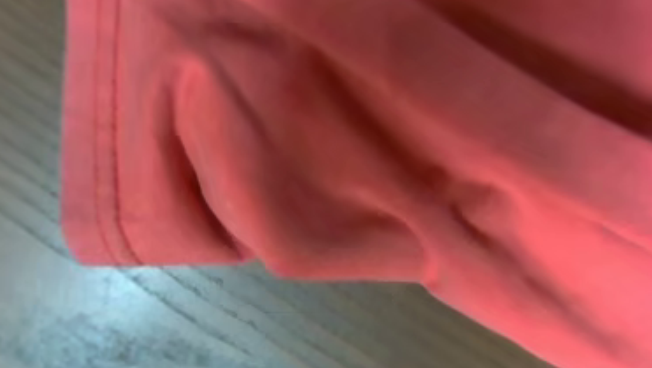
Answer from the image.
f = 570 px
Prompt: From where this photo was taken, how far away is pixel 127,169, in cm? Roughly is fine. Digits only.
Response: 17

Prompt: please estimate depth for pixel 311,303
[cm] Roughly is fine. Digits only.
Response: 20

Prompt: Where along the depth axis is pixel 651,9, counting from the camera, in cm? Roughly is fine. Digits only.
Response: 20

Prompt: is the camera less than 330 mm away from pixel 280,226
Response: Yes.

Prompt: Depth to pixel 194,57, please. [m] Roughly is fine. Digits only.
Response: 0.18

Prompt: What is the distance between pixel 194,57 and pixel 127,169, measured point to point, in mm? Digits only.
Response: 40

